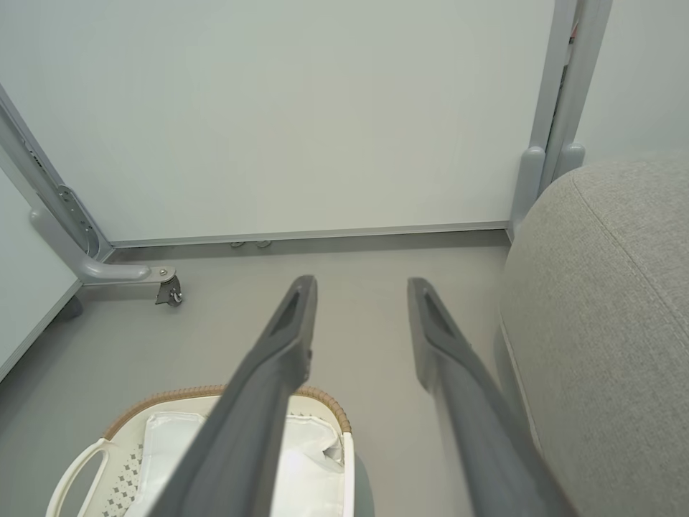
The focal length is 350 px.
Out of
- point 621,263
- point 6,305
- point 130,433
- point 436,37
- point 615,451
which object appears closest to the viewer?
point 615,451

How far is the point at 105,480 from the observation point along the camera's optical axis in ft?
1.29

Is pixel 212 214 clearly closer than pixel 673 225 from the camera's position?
No

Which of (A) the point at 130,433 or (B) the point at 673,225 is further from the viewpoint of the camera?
(A) the point at 130,433

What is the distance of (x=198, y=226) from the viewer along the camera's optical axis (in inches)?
31.93

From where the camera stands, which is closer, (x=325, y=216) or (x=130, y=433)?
(x=130, y=433)

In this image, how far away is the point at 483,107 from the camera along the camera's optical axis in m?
0.59

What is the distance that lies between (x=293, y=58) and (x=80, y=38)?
1.173 feet

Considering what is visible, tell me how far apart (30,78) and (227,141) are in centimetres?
36.6

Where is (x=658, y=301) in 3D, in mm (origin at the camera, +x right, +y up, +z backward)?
(220, -30, -239)

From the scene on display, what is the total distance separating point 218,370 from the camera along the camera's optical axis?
639 mm

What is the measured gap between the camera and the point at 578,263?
0.31 m

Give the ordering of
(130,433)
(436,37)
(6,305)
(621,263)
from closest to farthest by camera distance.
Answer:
(621,263) → (130,433) → (436,37) → (6,305)

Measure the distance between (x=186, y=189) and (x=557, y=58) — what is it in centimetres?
72.0

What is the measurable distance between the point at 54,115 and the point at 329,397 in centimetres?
74.0

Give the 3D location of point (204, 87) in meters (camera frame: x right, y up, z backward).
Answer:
(-0.242, 0.296, -0.606)

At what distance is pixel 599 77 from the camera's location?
543mm

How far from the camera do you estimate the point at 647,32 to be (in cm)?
49.4

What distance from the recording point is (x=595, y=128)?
0.59 meters

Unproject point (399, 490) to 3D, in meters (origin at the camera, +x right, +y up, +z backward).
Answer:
(0.071, -0.302, -0.454)

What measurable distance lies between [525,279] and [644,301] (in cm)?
15.6

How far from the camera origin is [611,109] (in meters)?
0.57

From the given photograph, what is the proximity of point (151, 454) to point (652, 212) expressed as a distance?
59.5 centimetres
